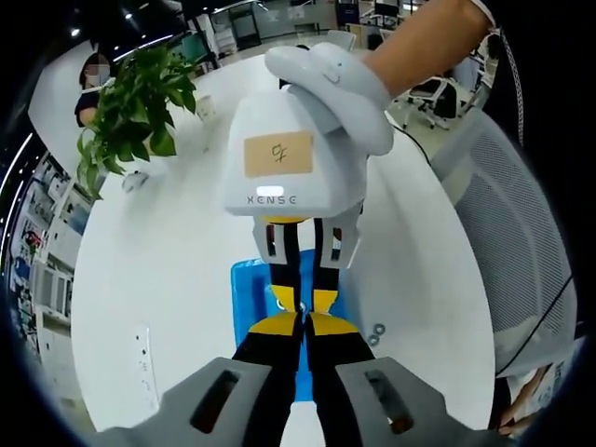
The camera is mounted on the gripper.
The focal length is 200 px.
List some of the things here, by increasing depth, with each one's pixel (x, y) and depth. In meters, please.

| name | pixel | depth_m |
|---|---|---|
| metal nut | [379, 329] | 0.207 |
| blue plastic tray | [253, 300] | 0.240 |

